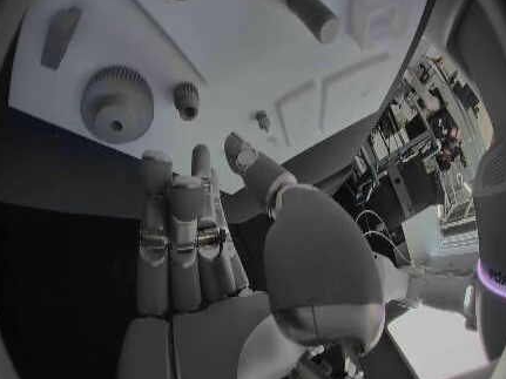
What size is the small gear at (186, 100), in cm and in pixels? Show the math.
Actual size ≈ 2.7 cm
Opposite edges: (186, 82), (186, 120)
Size in the image = 120 − 82 = 38 px
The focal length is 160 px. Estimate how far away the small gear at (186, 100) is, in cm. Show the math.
Distance from the camera = focal length × actual size / size in the image = 160 × 2.7 / 38 = 11.4 cm
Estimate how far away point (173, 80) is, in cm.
10.4
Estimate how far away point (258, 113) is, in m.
0.179
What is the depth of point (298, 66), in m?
0.130
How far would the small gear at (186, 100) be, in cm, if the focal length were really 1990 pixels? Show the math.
Distance from the camera = focal length × actual size / size in the image = 1990 × 2.7 / 38 = 141.4 cm
